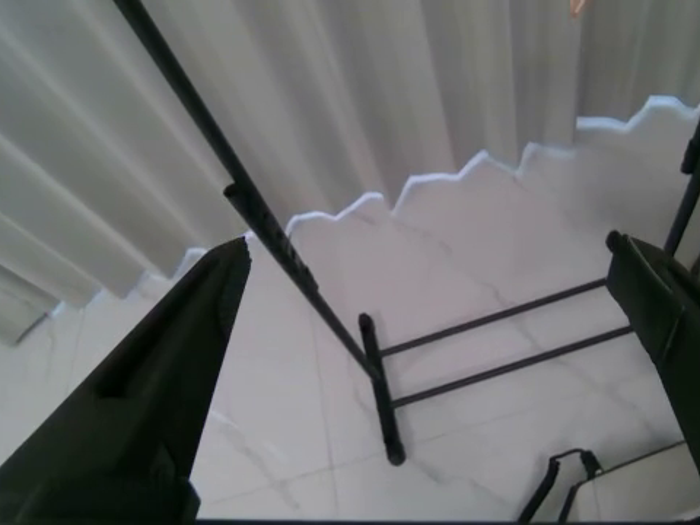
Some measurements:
From this vantage point, how far off is the surface at (366,490)?

108.1 centimeters

Please report the distance between the lens and the surface at (527,339).

115.4 centimeters

Say which is nearer to the lens: the surface at (248,158) or the surface at (82,50).

the surface at (82,50)

Give the depth of the surface at (498,484) relative to the camera.

99.9 centimeters

What's the z-distance of the surface at (565,452) from the camera?

98.8 centimeters

How far does the camera sit from the surface at (484,369)?

114.5 centimeters

